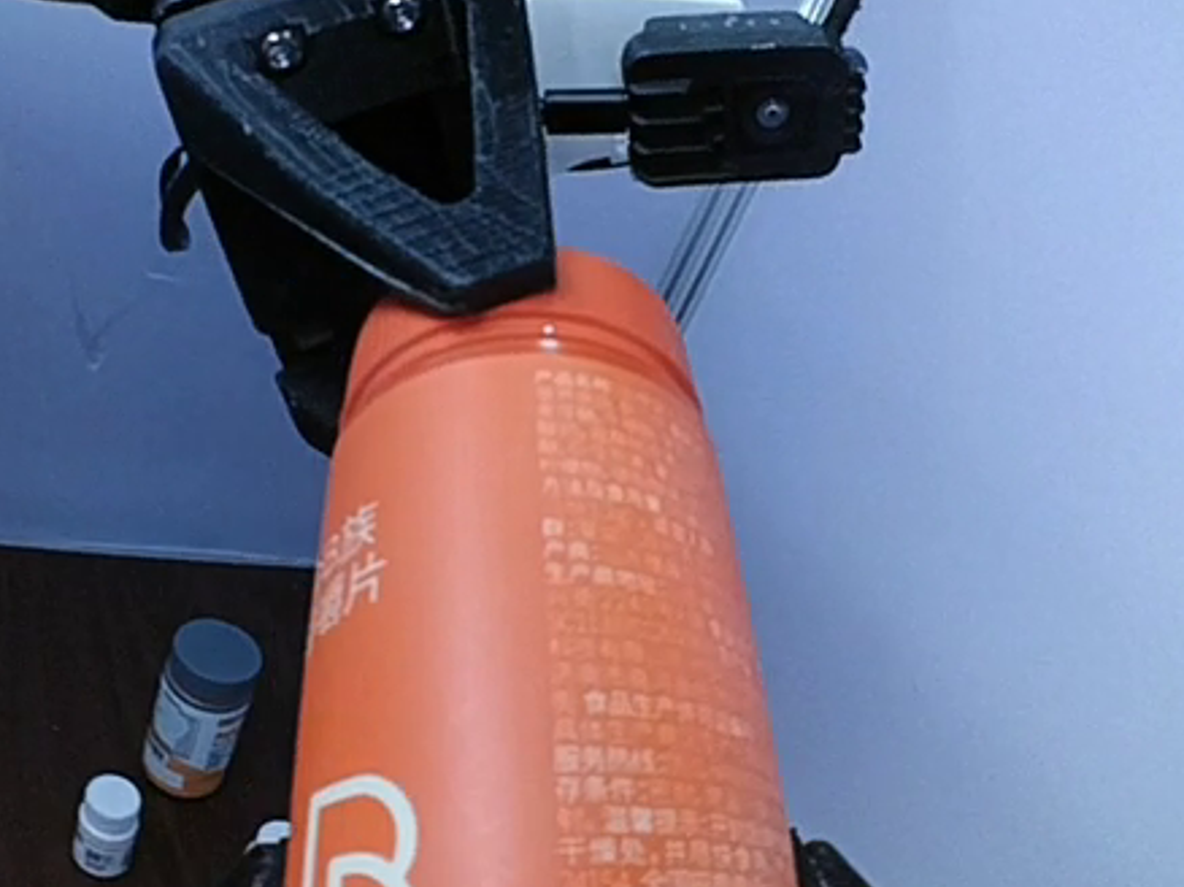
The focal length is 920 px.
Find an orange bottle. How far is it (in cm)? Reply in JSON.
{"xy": [547, 869], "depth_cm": 6.3}
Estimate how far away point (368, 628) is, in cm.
8.4
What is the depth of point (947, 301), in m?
0.680
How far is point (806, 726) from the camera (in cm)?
71.2
